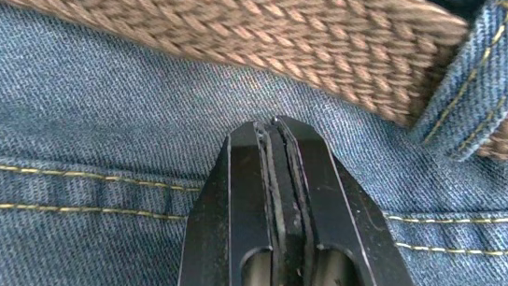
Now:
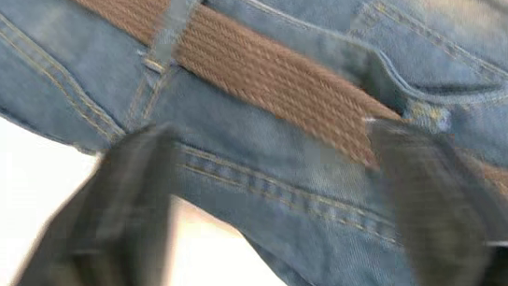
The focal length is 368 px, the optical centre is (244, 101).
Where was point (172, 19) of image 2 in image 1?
out of view
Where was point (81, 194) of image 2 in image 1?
on the gripper
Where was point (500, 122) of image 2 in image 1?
out of view
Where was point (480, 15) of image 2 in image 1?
out of view
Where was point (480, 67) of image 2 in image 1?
out of view
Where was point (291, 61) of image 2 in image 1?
out of view
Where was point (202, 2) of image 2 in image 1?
out of view
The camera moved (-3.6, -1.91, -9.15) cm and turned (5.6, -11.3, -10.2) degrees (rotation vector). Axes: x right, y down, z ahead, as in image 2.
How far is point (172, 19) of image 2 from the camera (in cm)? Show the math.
In image 1: out of view, so can't triangulate
Depth ~ 15.3 cm
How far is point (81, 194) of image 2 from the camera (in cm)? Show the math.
In image 1: it moves with the camera, so can't triangulate
Depth ~ 6.6 cm
